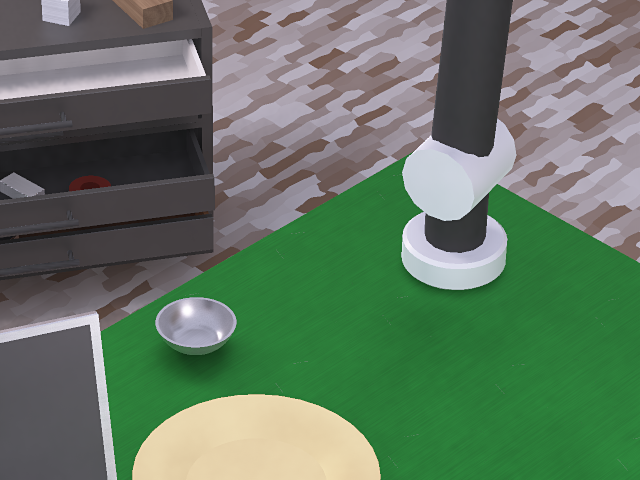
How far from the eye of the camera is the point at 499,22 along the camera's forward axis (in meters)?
2.575

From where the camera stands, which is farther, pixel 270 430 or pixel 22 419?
pixel 270 430

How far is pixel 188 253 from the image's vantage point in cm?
433.9

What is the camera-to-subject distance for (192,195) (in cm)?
409.5

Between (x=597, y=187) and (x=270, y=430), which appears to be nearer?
(x=270, y=430)

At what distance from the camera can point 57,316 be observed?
165.43 inches

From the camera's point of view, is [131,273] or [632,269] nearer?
[632,269]

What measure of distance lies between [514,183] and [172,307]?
6.325 feet

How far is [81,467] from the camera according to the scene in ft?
7.913

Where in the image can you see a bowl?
[196, 325]

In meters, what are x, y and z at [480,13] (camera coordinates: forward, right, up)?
(2.561, 0.159, 0.224)

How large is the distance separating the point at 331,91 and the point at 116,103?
2.763 ft

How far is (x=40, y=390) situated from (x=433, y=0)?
2762 millimetres

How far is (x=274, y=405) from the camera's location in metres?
2.565

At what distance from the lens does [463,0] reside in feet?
8.395

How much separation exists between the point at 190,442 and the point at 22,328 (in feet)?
0.852

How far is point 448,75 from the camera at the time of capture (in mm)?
2619

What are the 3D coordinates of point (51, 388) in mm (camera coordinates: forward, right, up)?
(2373, -246, -136)
